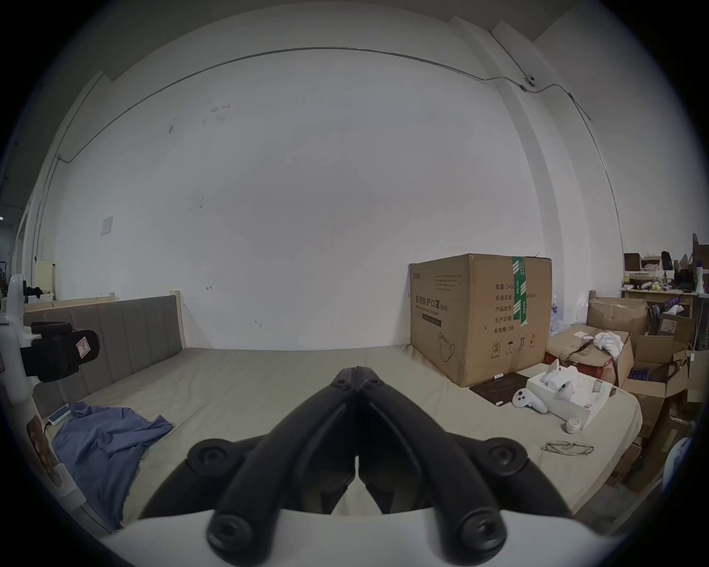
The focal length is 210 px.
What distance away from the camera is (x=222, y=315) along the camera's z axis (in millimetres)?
1130

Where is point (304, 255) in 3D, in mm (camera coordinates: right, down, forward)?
(-288, -163, 1180)

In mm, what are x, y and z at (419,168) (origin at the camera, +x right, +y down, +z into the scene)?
(441, -780, 1244)

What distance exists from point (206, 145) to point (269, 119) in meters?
0.519

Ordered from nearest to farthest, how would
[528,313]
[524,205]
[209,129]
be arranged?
1. [528,313]
2. [209,129]
3. [524,205]

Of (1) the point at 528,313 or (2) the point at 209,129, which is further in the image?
(2) the point at 209,129

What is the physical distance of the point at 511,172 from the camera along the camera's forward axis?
133.5 centimetres

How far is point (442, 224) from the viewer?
1271mm

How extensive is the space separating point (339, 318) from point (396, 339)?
37.7 cm

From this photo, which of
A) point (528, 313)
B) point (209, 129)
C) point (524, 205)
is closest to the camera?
point (528, 313)

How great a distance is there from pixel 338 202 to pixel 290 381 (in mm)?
998

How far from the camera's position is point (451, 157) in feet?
4.158

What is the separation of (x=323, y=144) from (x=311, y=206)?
1.521 feet

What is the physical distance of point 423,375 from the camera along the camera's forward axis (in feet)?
2.598

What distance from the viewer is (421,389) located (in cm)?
67.8

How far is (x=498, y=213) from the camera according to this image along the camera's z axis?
4.344ft

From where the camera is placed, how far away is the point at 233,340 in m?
1.139

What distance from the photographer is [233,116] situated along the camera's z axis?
1087 mm

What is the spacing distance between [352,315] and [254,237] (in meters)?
0.752

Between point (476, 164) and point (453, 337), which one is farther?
point (476, 164)

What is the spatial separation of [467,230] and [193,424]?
5.674 ft

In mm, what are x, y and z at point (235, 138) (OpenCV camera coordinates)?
(-844, -1034, 1099)

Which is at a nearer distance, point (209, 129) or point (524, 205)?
point (209, 129)
